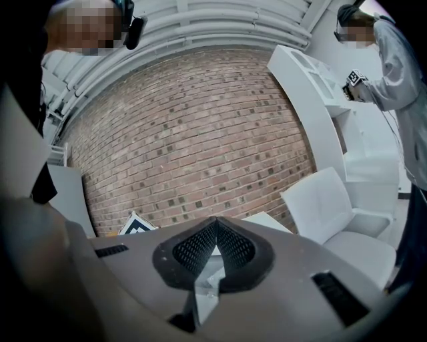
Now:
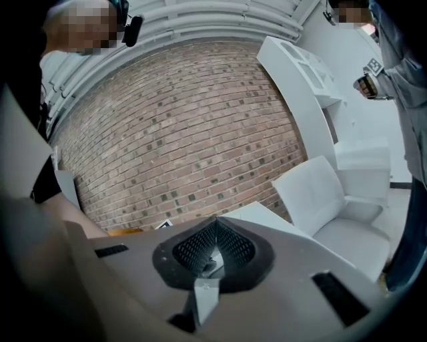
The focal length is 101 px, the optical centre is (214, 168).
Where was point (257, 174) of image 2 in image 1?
[265, 183]
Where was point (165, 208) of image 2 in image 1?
[172, 213]
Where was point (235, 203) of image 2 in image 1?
[242, 212]
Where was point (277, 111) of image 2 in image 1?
[287, 120]
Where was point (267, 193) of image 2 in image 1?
[274, 203]
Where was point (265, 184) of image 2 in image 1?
[273, 194]
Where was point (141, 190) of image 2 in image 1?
[149, 193]
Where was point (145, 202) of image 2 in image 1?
[152, 205]
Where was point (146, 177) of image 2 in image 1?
[154, 181]
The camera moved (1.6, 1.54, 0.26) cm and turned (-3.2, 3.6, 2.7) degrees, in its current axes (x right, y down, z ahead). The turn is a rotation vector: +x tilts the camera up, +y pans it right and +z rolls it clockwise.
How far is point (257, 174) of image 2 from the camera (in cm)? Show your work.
In image 1: (265, 183)
Lens distortion: small
With the camera's turn undone = (265, 183) rotated by (3.2, -3.6, -2.7) degrees = (257, 175)
Shift in y = 175 - 174 = 1 px, too small to triangulate
Depth by eye: about 68.4 cm
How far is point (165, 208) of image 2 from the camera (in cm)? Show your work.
In image 1: (172, 213)
Lens distortion: too large to triangulate
Depth by eye: about 62.6 cm
